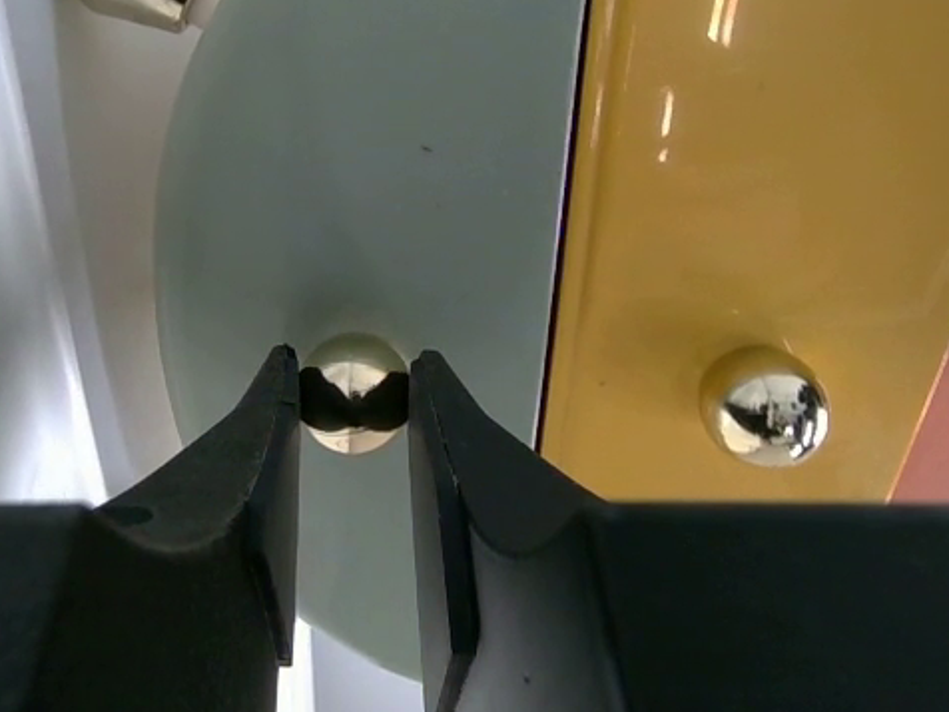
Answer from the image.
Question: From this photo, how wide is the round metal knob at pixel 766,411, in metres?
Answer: Probably around 0.023 m.

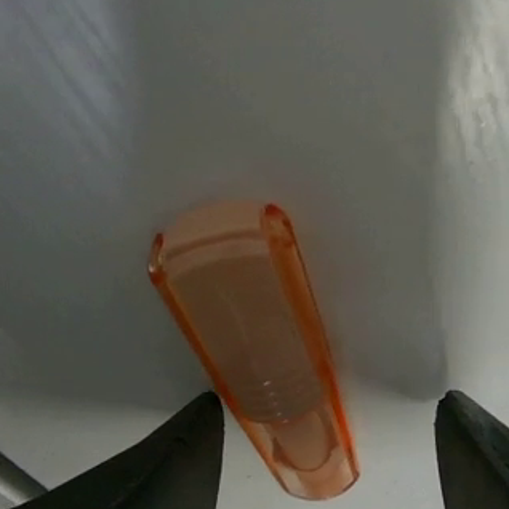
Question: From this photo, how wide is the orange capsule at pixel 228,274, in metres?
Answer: Probably around 0.025 m.

